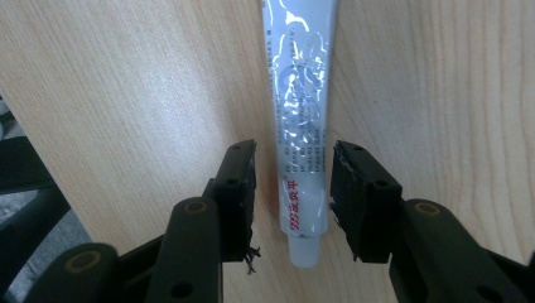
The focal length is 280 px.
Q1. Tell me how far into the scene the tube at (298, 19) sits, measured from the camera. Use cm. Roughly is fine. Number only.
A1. 10

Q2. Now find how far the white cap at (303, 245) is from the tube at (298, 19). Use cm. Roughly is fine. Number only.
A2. 9

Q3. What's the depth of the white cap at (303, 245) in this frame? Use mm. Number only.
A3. 121

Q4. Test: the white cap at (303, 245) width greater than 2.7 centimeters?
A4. no

